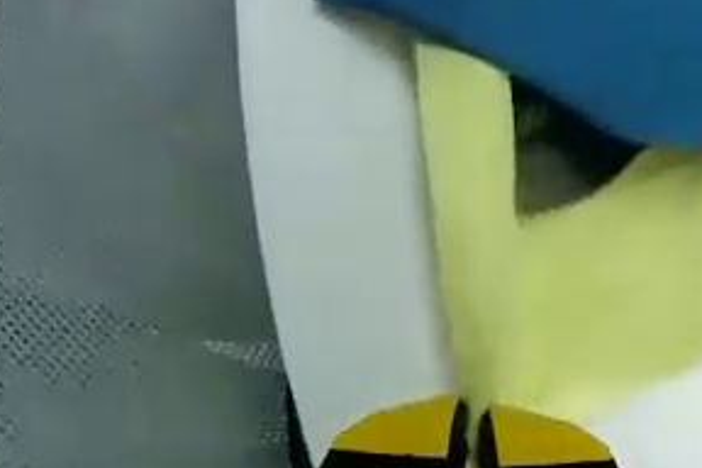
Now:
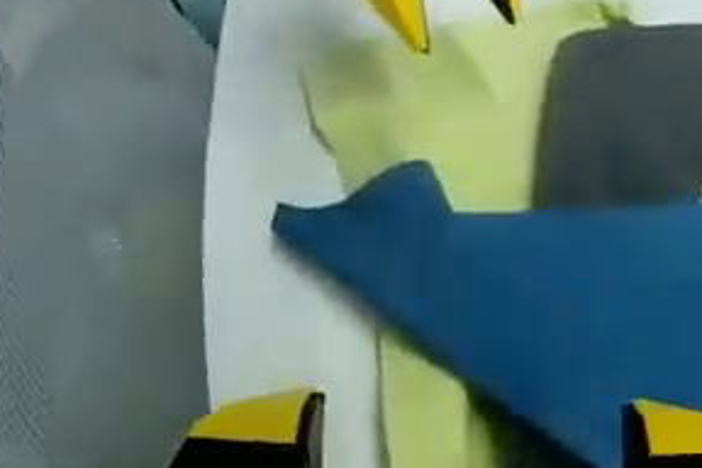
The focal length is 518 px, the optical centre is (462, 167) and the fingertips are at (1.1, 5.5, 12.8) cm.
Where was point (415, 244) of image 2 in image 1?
out of view
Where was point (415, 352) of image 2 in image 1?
[448, 51]
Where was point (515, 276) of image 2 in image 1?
out of view
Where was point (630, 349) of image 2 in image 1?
[654, 47]
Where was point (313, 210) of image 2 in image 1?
out of view
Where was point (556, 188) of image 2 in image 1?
out of view
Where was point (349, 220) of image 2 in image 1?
out of view
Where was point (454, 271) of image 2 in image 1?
out of view
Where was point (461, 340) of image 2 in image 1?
[484, 33]
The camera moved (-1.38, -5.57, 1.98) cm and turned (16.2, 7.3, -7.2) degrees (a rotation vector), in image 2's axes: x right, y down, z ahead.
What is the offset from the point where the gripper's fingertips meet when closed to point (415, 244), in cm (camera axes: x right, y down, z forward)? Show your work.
In image 1: out of view, so can't triangulate
Estimated depth ≈ 21.0 cm
Right of the camera = (x − centre x) × depth ÷ focal length = (415 − 462) × 21.0 ÷ 518 = -1.9 cm
Down from the camera = (y − centre y) × depth ÷ focal length = (244 − 167) × 21.0 ÷ 518 = 3.1 cm
From the fingertips = (right, down, depth) − fingertips = (-1.9, 3.1, 21.0) − (1.1, 5.5, 12.8) = (-3.0, -2.4, 8.2) cm
Between the fingers? no
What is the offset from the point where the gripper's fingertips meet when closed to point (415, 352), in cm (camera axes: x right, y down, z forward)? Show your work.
In image 1: (448, 51)
Lens distortion: too large to triangulate
Estimated depth ≈ 18.9 cm
Right of the camera ≈ -1.8 cm
Down from the camera ≈ 7.1 cm
From the fingertips = (right, down, depth) − fingertips = (-1.8, 7.1, 18.9) − (1.1, 5.5, 12.8) = (-2.9, 1.6, 6.1) cm
Between the fingers? no
